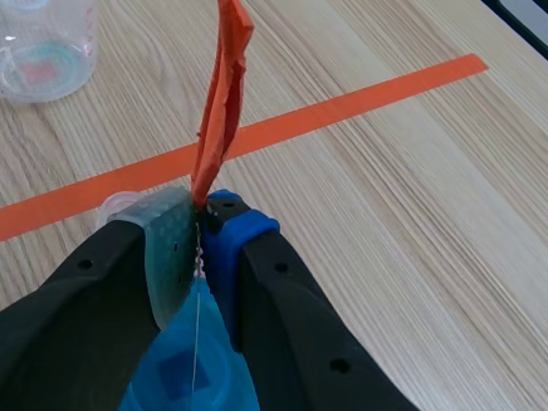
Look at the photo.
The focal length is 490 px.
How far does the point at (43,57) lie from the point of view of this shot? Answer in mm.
263 mm
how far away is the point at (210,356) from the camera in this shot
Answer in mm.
231 mm
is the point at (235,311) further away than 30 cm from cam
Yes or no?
no
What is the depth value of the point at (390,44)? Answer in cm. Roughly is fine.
40 cm
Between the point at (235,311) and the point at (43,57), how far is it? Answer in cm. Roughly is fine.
22 cm
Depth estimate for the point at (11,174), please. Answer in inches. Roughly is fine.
11 in
